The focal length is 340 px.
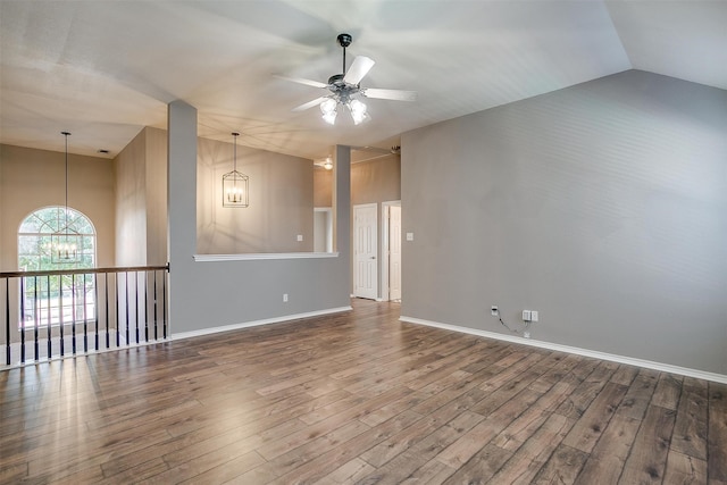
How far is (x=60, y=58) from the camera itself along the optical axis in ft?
10.5

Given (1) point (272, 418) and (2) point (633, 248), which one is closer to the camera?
(1) point (272, 418)

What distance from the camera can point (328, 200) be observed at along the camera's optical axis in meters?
8.55

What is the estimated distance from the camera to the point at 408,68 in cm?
341

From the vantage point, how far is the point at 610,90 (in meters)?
3.59

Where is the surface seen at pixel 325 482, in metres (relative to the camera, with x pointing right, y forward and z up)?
(-0.20, 1.78, -1.24)

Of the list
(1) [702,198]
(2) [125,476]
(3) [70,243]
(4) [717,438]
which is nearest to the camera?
(2) [125,476]

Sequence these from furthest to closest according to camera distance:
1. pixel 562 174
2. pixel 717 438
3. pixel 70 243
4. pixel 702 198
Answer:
1. pixel 70 243
2. pixel 562 174
3. pixel 702 198
4. pixel 717 438

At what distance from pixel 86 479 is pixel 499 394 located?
8.97 ft

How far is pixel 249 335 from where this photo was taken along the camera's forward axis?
455cm

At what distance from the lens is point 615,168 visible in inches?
141

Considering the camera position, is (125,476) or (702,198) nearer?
(125,476)

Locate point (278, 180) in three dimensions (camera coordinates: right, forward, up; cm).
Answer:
(-170, 692, 126)

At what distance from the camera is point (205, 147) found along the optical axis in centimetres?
592

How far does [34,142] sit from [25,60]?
3.90m

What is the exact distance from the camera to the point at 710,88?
312cm

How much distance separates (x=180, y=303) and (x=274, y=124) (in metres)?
2.82

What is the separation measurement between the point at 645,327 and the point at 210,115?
18.8 feet

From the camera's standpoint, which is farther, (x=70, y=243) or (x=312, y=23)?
(x=70, y=243)

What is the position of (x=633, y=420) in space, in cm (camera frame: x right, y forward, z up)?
(190, 241, -125)

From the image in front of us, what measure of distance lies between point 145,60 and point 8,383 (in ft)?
10.3

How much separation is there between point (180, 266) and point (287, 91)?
256 centimetres

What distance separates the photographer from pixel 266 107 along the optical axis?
4.41 metres
